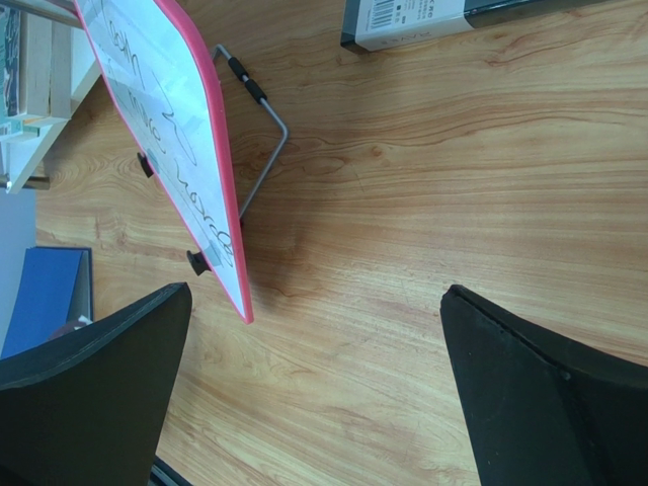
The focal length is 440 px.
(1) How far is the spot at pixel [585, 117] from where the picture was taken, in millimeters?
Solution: Approximately 235 mm.
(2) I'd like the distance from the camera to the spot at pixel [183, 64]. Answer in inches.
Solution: 7.4 in, roughly.
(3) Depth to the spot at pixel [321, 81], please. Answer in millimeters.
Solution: The depth is 357 mm.
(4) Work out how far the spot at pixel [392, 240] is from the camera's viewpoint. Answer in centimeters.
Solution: Close to 31.7 cm.
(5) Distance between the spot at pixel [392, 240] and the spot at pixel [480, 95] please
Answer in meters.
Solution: roughly 0.112 m
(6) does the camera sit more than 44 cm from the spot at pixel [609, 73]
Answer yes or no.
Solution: No
